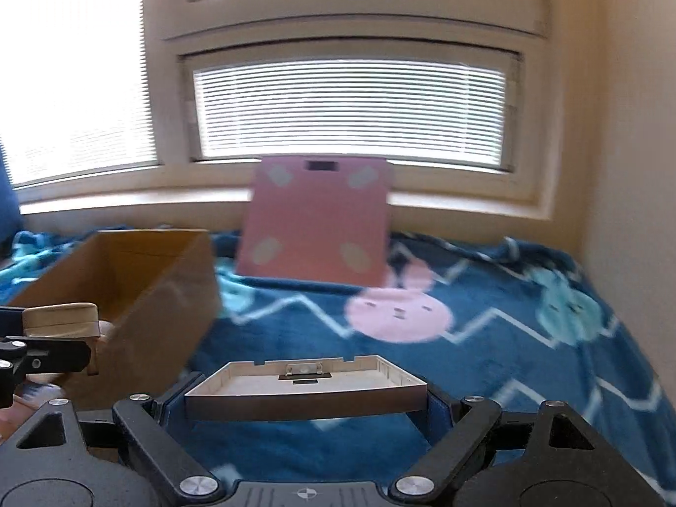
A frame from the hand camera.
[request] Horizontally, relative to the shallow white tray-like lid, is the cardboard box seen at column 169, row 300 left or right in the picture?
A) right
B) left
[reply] B
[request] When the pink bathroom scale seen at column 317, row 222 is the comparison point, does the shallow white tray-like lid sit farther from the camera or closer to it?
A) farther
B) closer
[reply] B
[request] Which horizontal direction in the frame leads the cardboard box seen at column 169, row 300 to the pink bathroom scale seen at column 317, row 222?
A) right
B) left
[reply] A
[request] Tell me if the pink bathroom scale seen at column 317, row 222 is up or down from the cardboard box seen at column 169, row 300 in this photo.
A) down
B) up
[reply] B
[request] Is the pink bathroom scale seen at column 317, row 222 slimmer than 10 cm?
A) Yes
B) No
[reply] B
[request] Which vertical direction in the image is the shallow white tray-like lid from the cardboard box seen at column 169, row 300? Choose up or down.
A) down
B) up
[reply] A
